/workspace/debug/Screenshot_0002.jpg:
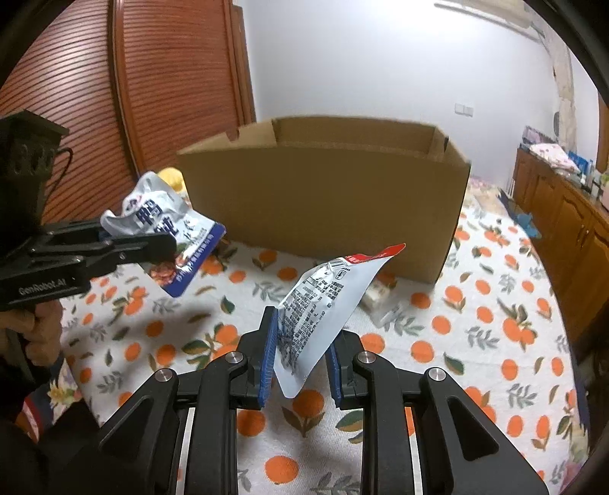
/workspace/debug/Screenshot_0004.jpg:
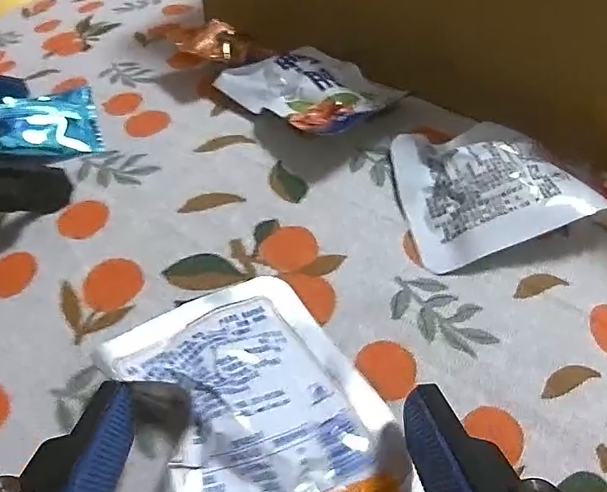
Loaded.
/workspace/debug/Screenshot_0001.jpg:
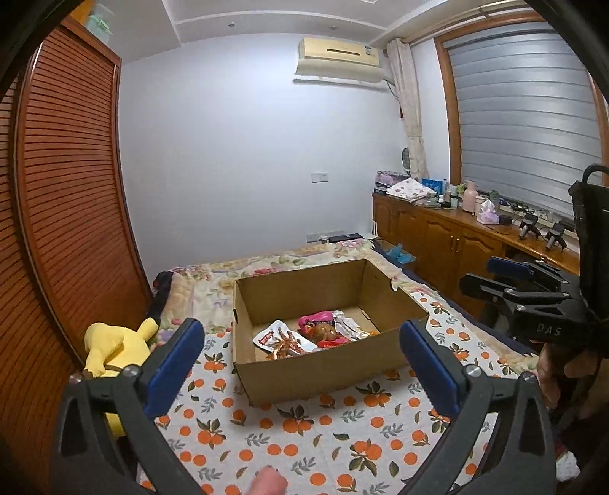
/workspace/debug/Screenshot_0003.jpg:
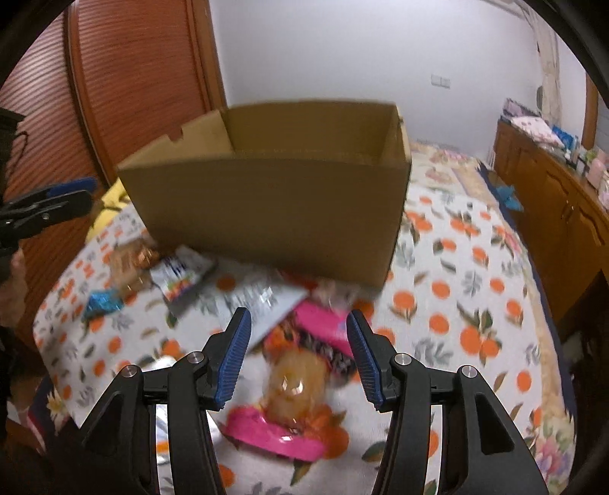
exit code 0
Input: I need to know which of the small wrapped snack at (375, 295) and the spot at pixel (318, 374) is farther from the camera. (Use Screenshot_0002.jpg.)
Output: the small wrapped snack at (375, 295)
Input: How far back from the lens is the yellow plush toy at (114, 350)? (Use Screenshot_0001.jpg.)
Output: 45.2 centimetres
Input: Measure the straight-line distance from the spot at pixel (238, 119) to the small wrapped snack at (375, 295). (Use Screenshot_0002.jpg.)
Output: 131.4 centimetres
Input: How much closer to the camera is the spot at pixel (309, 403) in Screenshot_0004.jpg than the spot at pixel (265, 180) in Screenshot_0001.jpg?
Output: 194.2 centimetres
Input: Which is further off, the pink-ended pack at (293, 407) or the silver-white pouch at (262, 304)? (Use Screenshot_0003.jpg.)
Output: the silver-white pouch
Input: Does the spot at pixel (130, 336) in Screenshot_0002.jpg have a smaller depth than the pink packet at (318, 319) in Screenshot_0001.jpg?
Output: yes
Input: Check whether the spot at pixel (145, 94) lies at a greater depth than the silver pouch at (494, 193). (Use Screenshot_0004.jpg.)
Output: yes
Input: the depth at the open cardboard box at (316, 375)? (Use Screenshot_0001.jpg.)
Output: 31.2 centimetres
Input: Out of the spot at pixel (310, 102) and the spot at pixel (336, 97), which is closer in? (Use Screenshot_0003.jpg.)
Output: the spot at pixel (310, 102)
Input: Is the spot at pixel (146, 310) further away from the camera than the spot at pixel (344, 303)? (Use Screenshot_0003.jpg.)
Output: yes
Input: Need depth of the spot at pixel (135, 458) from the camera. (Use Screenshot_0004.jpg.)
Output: 12.1 centimetres
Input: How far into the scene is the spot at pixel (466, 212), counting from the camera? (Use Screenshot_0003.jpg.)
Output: 27.1 centimetres
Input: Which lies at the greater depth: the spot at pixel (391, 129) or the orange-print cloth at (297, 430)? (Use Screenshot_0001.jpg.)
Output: the spot at pixel (391, 129)
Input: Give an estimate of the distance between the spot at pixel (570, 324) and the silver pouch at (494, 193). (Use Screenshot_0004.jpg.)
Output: 5.3 centimetres
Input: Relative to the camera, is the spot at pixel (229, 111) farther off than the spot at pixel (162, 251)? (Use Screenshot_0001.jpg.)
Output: no
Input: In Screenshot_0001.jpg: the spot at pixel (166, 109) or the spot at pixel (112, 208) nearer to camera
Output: the spot at pixel (112, 208)
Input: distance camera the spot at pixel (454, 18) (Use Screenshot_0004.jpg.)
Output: 19.4 centimetres
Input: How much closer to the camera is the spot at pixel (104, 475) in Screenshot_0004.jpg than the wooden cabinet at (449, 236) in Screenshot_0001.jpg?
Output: 135.0 centimetres
